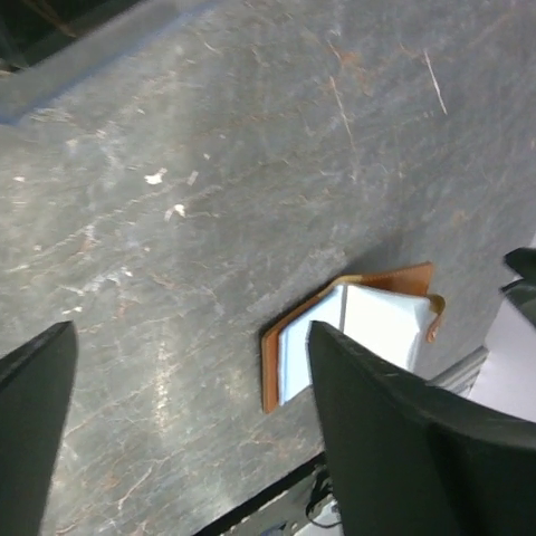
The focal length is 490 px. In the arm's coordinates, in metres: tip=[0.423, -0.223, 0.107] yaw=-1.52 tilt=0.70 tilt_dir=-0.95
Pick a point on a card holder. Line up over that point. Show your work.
Card holder: at (375, 324)
Where the gripper would land: (69, 222)
Offset right in the image: about 0.256 m
Offset up in the image: about -0.162 m
Image right, in the arm's axes = (cos(yaw), sin(yaw)) = (cos(-1.52), sin(-1.52)) = (0.051, -0.999)
Image up, in the arm's axes = (-sin(yaw), cos(yaw)) = (0.999, 0.051)
Move = offset right * image right + offset up * image up = 0.256 * (0.051, -0.999) + (-0.162) * (0.999, 0.051) = (-0.149, -0.264) m
Goal = tip + move = (0.423, -0.223) + (-0.149, -0.264) = (0.274, -0.487) m
Distance to move = sqrt((-0.149)^2 + (-0.264)^2) = 0.303 m
Already lined up (within 0.02 m)? 0.303 >= 0.02, so no
